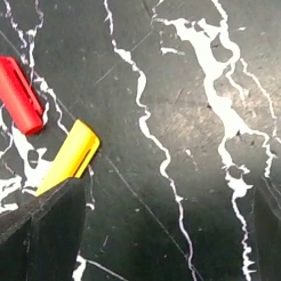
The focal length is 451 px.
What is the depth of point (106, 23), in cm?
22.1
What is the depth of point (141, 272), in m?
0.214
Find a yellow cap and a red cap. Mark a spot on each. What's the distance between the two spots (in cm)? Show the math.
Yellow cap: pixel (69, 157), depth ~ 21.0 cm
Red cap: pixel (11, 94), depth ~ 21.4 cm
Gap in the image plane ~ 4.1 cm
Depth gap = 21.4 - 21.0 = 0.4 cm
Distance = sqrt(gap in the image plane**2 + depth gap**2) = sqrt(4.1**2 + 0.4**2) = 4.1 cm
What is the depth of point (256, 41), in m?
0.213
